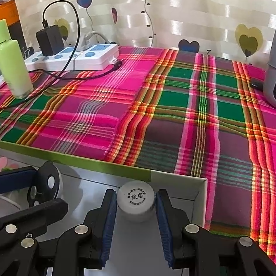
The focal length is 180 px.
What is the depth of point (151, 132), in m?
0.18
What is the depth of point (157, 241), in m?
0.12
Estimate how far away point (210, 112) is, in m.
0.20
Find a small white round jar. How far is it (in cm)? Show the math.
Position in the image: (136, 199)
Opposite edges: (135, 180), (135, 221)
Size in the image = 221 - 180 = 41 px
True size ≈ 2.9 cm
Depth = focal length × true size / size in the image = 180 × 2.9 / 41 = 12.7 cm
